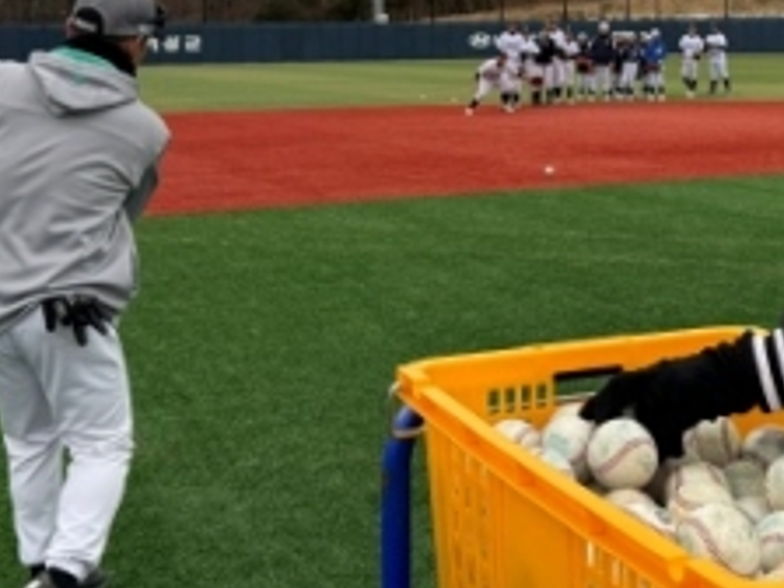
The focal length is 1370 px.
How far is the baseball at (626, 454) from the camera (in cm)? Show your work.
Opposite edges: (585, 454), (659, 454)
True span ≈ 12.4 cm
Span in the image = 659 - 585 = 74 px
Depth = focal length · true span / span in the image = 1370 · 12.4 / 74 = 229.6 cm
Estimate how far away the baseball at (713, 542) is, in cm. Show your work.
Opposite edges: (675, 522), (760, 562)
True span ≈ 14.0 cm
Span in the image = √((760 - 675)² + (562 - 522)²) = 94 px
Depth = focal length · true span / span in the image = 1370 · 14.0 / 94 = 204.0 cm
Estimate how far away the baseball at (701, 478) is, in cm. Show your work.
Opposite edges: (664, 478), (729, 487)
True span ≈ 11.2 cm
Span in the image = √((729 - 664)² + (487 - 478)²) = 66 px
Depth = focal length · true span / span in the image = 1370 · 11.2 / 66 = 232.5 cm
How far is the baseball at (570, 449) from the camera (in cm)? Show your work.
Opposite edges: (573, 407), (573, 476)
True span ≈ 11.7 cm
Span in the image = 476 - 407 = 69 px
Depth = focal length · true span / span in the image = 1370 · 11.7 / 69 = 232.3 cm
